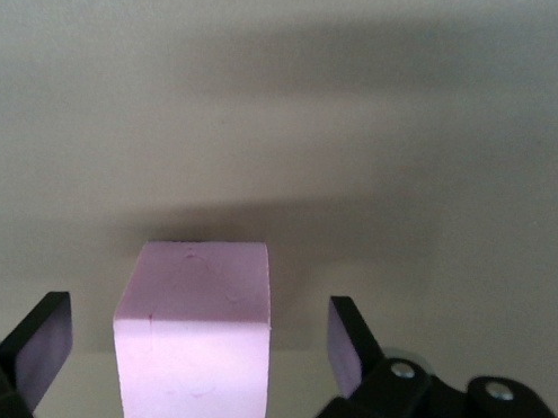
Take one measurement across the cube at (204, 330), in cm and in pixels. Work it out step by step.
Actual size ≈ 6.3 cm
Endpoints: (114, 330), (269, 330)
Apparent size = 269 − 114 = 155 px
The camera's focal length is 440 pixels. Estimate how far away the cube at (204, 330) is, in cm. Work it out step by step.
Depth = focal length × actual size ÷ apparent size = 440 × 6.3 ÷ 155 = 17.9 cm
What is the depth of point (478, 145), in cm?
20.4
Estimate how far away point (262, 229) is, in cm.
22.4
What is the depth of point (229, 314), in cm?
17.8
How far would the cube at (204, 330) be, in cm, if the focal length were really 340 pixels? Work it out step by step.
Depth = focal length × actual size ÷ apparent size = 340 × 6.3 ÷ 155 = 13.8 cm
